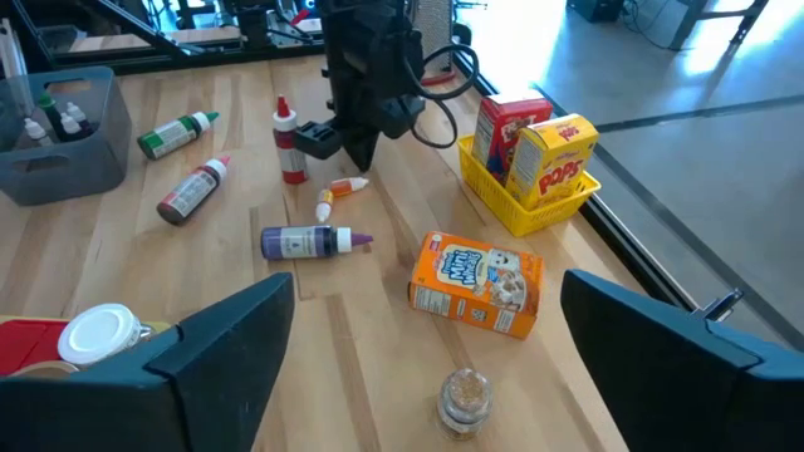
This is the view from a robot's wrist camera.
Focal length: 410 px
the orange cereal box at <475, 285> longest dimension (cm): 12.0
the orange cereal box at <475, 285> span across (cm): 8.3
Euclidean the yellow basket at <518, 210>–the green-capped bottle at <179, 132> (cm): 47.5
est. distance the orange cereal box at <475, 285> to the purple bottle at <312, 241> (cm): 17.7
